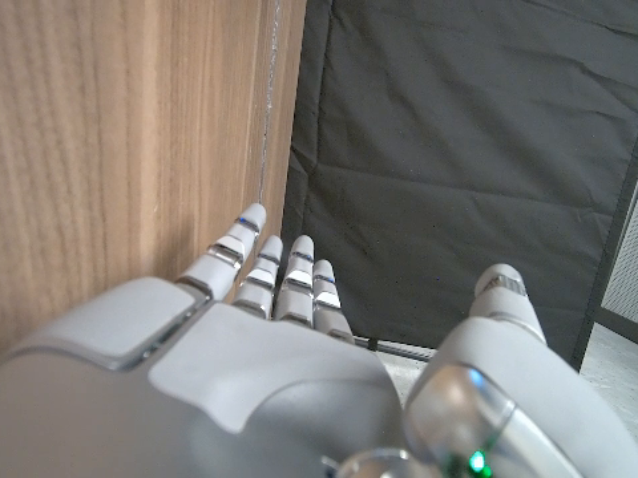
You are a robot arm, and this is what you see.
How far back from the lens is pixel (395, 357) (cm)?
approx. 75.2 cm
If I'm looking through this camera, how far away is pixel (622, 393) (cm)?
approx. 80.6 cm
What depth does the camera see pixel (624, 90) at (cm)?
approx. 65.1 cm
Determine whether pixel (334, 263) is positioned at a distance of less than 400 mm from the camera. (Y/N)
N
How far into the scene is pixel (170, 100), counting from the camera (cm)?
approx. 16.1 cm
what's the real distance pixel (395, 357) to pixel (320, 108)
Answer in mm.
approx. 588 mm
